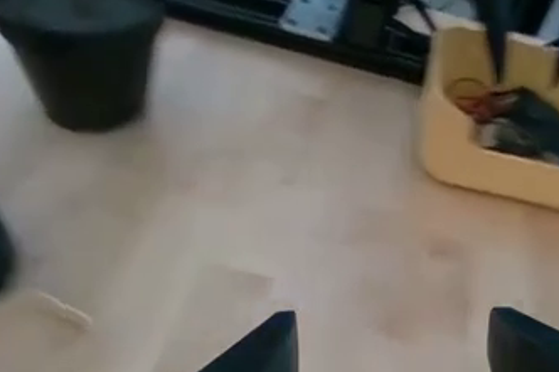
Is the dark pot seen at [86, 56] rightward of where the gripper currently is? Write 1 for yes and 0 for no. 0
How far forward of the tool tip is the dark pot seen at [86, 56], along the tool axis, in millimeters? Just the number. 283
